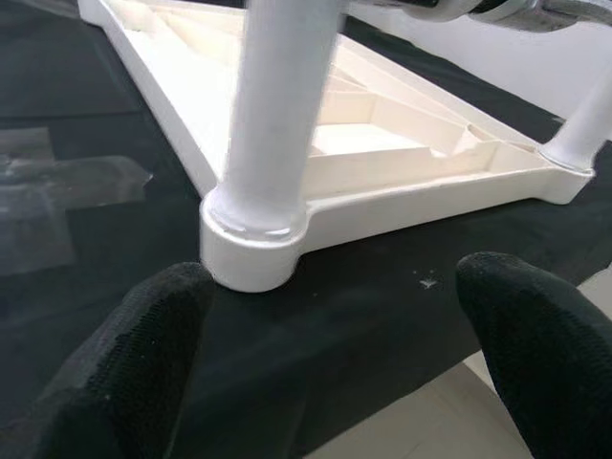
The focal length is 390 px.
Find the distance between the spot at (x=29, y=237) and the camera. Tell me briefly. The scene depth at the spot at (x=29, y=237) is 217 millimetres.
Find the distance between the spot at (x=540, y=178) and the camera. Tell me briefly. The scene depth at the spot at (x=540, y=178) is 365 millimetres.
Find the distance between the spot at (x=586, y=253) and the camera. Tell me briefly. The scene depth at the spot at (x=586, y=253) is 360 millimetres.
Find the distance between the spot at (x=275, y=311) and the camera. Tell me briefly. The scene depth at the spot at (x=275, y=311) is 210 millimetres.
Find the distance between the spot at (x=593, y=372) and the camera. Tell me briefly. The scene depth at the spot at (x=593, y=372) is 61 millimetres.
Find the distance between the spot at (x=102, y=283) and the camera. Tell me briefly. The scene depth at the spot at (x=102, y=283) is 204 millimetres.
